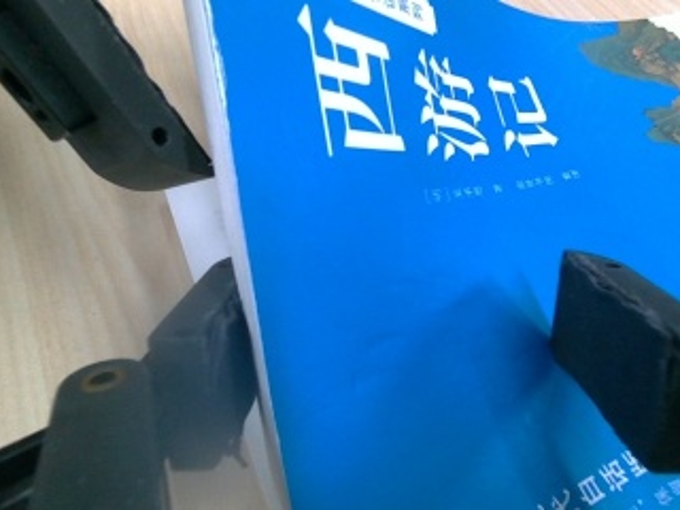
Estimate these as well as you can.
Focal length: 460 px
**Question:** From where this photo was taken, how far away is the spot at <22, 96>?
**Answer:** 3.0 in

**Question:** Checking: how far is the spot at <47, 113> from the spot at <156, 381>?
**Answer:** 1.8 in

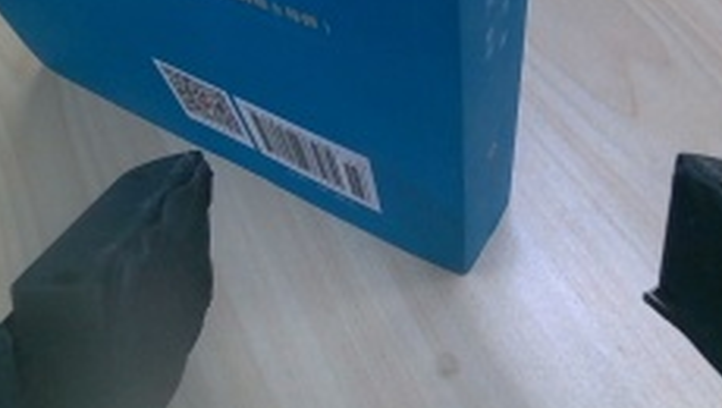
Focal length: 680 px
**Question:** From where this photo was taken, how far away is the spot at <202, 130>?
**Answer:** 8.1 in

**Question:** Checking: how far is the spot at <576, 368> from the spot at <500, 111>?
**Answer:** 2.8 in

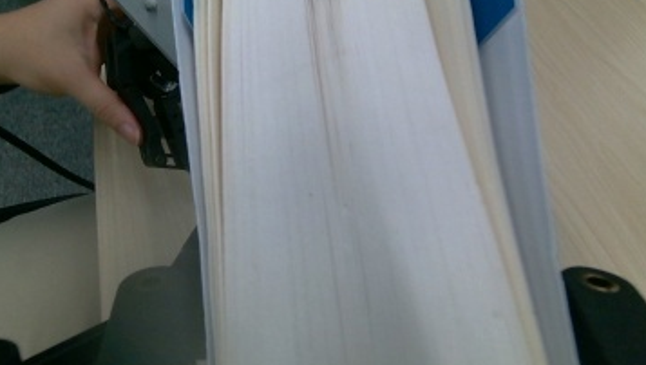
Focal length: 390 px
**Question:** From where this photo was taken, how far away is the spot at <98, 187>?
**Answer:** 12.2 in

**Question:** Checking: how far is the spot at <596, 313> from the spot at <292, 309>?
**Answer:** 2.0 in

